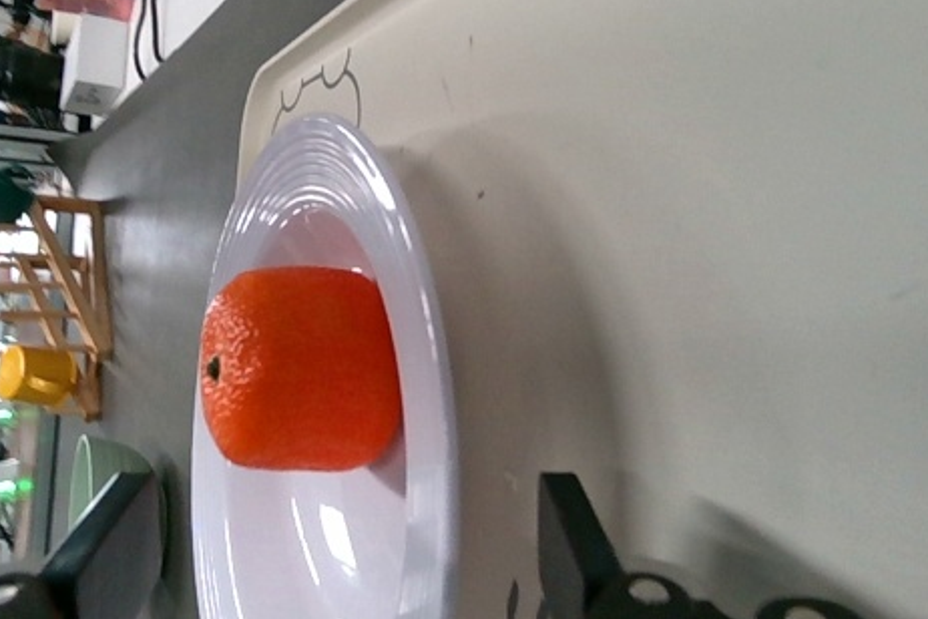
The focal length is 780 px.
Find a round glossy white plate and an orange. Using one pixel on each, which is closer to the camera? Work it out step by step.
Round glossy white plate: pixel (324, 569), depth ~ 28.9 cm
Orange: pixel (302, 394), depth ~ 22.2 cm
Comparison: 22.2 < 28.9
Answer: orange
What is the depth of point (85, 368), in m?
0.951
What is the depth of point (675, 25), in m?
0.168
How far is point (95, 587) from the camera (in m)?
0.123
